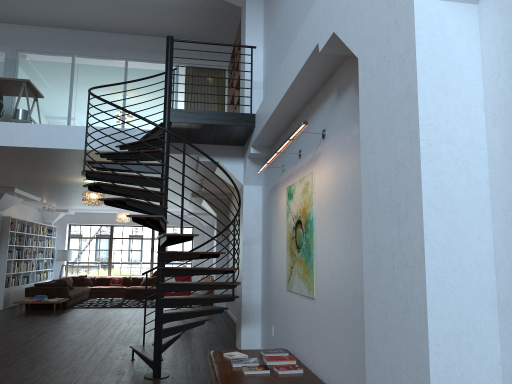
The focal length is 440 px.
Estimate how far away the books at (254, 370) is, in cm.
385.8
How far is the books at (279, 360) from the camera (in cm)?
420.2
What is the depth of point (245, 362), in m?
4.087
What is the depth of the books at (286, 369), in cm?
387.8
